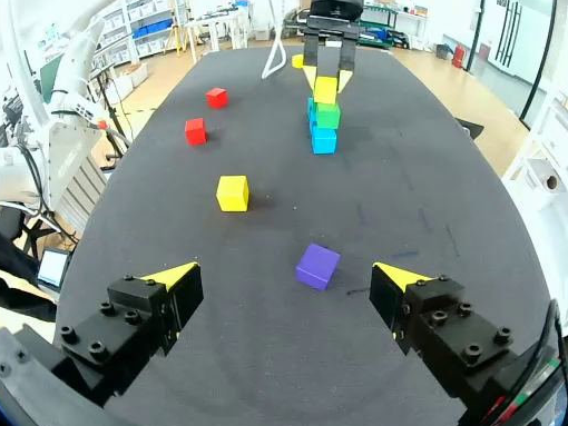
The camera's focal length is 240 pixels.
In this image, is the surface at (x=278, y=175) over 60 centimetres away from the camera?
No
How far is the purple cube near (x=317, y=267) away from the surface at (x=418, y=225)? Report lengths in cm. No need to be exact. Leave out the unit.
14
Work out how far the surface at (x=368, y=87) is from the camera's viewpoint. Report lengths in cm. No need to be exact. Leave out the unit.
45
